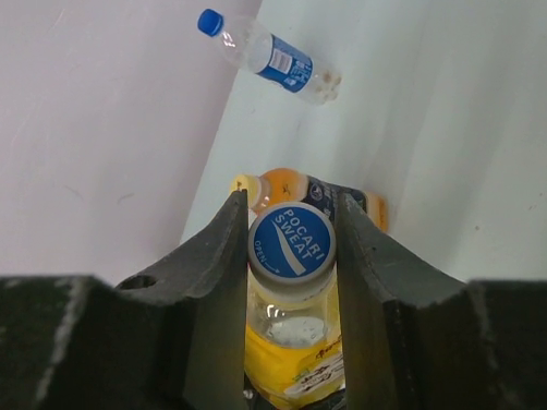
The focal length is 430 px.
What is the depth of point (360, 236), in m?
0.100
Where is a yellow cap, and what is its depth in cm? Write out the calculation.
Location: (244, 181)
Opposite edges: (235, 177), (259, 197)
Apparent span = sqrt((259 - 235)^2 + (197 - 177)^2) = 31 px
Actual span ≈ 3.1 cm
Distance = focal length * actual span / apparent span = 430 * 3.1 / 31 = 43.0 cm
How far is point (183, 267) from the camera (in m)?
0.082
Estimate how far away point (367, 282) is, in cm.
7.4
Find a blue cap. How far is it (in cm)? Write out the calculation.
Location: (292, 236)
Opposite edges: (292, 202), (292, 286)
Apparent span = 286 - 202 = 84 px
Actual span ≈ 2.5 cm
Distance = focal length * actual span / apparent span = 430 * 2.5 / 84 = 12.8 cm
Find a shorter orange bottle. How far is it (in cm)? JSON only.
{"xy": [280, 185], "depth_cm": 41.9}
